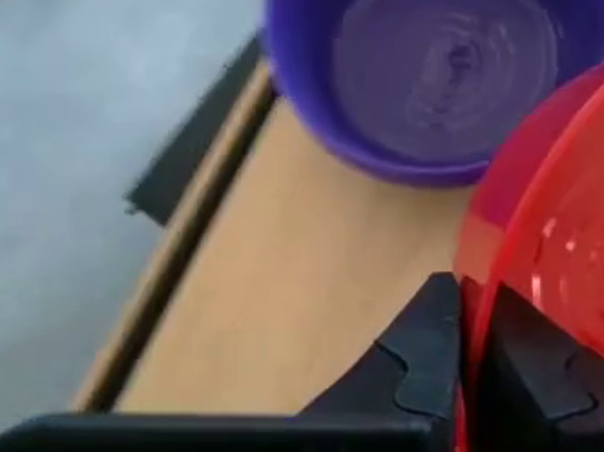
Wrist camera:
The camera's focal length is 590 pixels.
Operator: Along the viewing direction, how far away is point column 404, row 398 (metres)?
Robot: 0.061
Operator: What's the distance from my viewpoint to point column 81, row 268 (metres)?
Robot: 1.300
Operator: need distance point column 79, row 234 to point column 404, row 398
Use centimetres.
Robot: 133.7
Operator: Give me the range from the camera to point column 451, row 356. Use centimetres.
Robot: 7.1
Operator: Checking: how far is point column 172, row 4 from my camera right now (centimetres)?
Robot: 140.1
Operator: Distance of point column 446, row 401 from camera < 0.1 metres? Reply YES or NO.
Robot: YES
